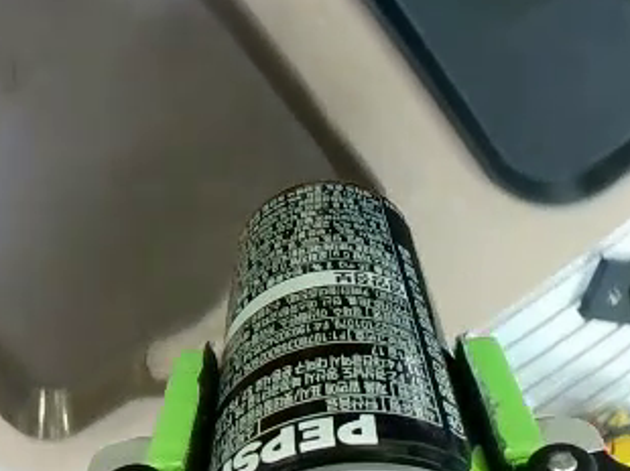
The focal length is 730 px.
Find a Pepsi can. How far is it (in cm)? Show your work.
Pixel: (322, 362)
Opposite edges: (213, 412), (459, 393)
Size in pixels = √((459 - 213)² + (412 - 393)²) = 247 px
Physical size ≈ 4.2 cm
Depth = focal length × physical size / size in pixels = 730 × 4.2 / 247 = 12.4 cm
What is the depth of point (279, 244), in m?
0.159
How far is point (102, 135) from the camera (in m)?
0.385
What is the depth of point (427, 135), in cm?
41.1
